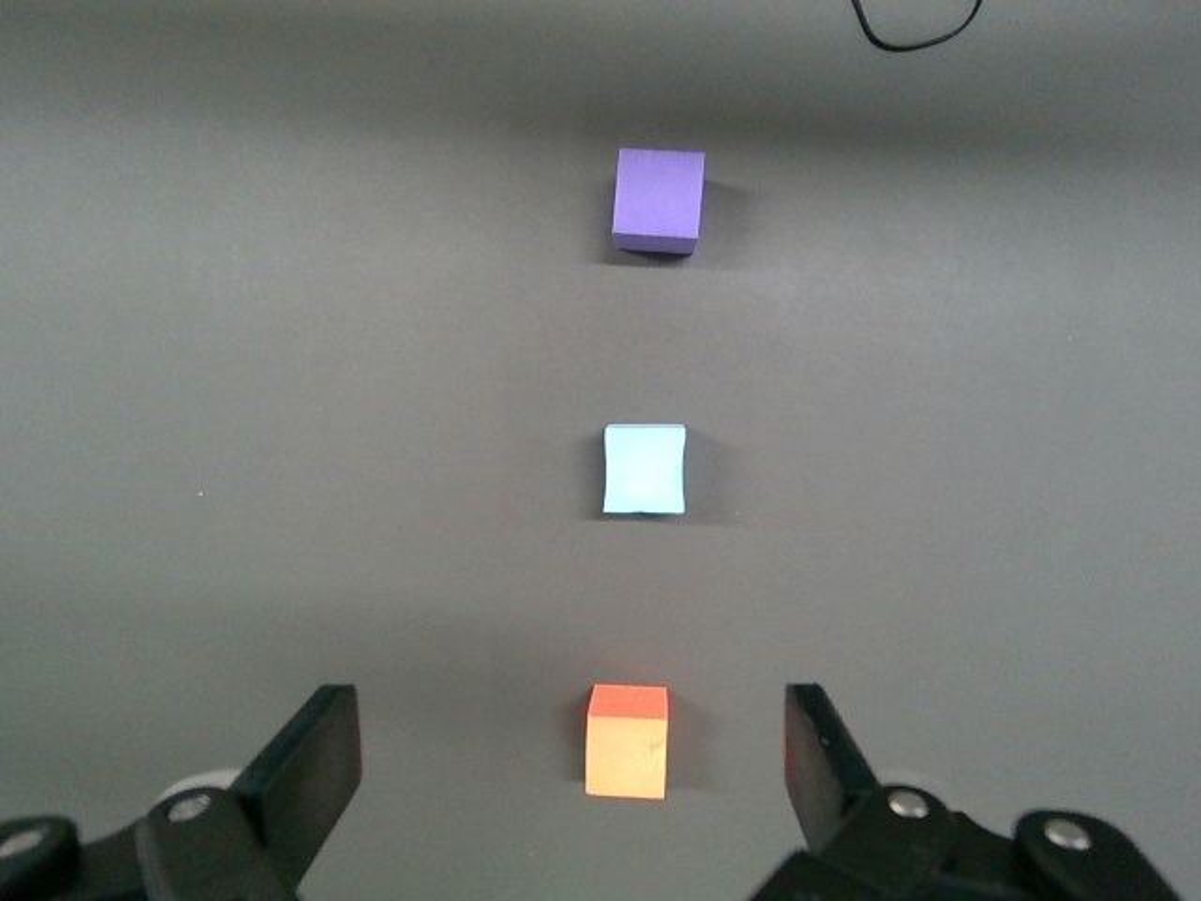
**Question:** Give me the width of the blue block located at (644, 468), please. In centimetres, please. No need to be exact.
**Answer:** 6 cm

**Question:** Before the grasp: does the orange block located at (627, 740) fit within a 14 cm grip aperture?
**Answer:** yes

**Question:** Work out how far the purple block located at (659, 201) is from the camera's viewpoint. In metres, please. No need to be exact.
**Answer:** 0.53 m

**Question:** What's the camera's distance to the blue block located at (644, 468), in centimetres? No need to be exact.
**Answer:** 57 cm

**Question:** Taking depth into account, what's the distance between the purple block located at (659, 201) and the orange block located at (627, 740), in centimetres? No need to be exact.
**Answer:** 40 cm

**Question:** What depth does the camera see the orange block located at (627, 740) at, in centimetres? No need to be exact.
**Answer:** 55 cm

